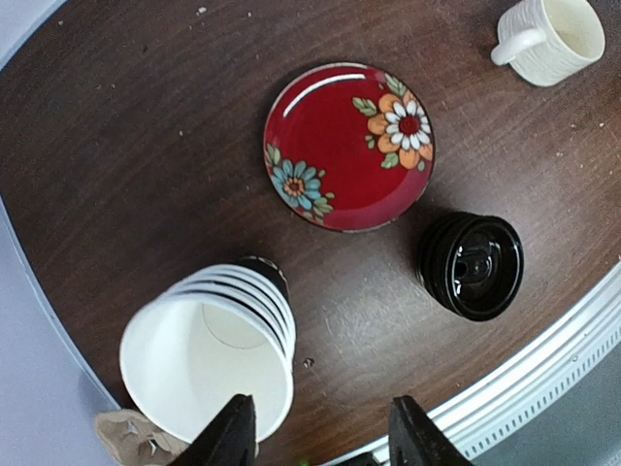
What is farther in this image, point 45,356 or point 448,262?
point 45,356

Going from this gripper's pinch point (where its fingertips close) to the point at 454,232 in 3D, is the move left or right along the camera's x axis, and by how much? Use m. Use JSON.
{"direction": "right", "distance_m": 0.106}

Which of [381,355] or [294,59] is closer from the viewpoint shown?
[294,59]

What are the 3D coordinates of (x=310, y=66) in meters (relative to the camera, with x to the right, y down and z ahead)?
(-0.009, -0.172, 0.289)

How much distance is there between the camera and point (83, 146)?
29.2 cm

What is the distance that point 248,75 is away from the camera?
0.289 meters

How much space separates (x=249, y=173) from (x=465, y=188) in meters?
0.215

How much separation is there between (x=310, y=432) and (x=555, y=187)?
1.338 feet

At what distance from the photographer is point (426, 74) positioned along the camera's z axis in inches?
11.47

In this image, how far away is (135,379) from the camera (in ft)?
0.478

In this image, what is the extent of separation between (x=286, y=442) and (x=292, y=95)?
38.1cm

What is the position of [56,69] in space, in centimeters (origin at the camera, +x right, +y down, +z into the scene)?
(-32.8, -21.6, 27.7)

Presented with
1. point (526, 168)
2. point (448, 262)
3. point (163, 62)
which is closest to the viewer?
point (448, 262)

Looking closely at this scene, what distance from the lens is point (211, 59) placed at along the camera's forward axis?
0.285 m

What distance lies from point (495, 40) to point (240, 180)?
324 millimetres

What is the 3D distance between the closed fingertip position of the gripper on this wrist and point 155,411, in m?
0.111

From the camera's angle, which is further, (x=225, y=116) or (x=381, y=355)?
(x=381, y=355)

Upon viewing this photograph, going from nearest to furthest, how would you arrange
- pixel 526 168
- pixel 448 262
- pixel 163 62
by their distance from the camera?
pixel 448 262, pixel 163 62, pixel 526 168

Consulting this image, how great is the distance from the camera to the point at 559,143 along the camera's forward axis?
0.992 ft

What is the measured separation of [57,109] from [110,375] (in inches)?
13.18

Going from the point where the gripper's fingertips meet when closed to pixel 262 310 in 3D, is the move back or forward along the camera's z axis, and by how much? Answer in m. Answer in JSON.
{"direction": "forward", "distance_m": 0.071}

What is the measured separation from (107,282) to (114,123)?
176mm

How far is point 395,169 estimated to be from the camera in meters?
0.296

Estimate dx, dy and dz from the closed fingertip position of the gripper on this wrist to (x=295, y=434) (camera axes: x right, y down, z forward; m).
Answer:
(-0.029, 0.176, 0.250)

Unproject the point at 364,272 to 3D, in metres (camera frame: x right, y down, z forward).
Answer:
(0.044, 0.029, 0.317)

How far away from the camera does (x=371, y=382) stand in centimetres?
33.4

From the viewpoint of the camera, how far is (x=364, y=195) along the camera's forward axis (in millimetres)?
299
